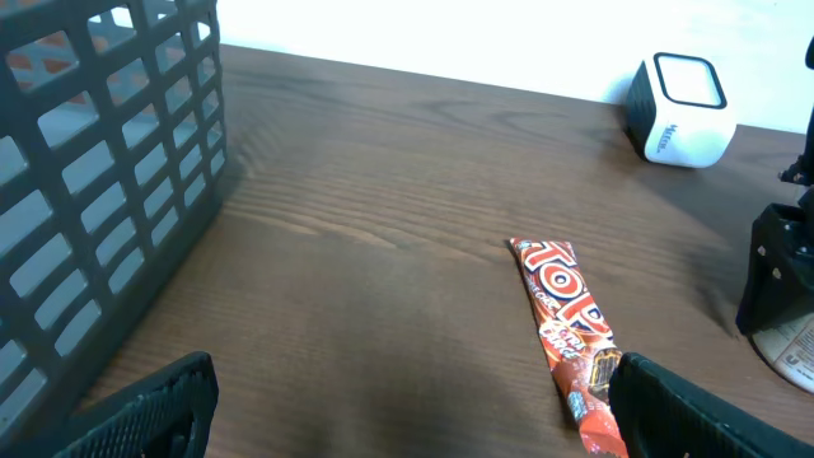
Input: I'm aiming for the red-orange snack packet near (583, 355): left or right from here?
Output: Right.
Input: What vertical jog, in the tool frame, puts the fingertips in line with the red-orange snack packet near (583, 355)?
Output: 0.103 m down.
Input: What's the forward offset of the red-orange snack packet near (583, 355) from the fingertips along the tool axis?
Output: 0.116 m.
